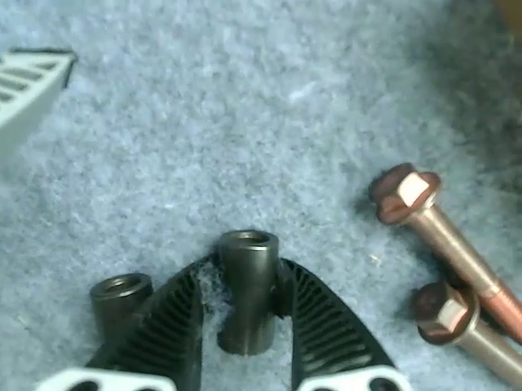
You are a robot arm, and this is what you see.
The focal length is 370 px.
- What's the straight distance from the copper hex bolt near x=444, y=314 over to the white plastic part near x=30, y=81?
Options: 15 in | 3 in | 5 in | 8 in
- 5 in
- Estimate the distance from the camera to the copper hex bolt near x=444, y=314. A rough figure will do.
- 4 in
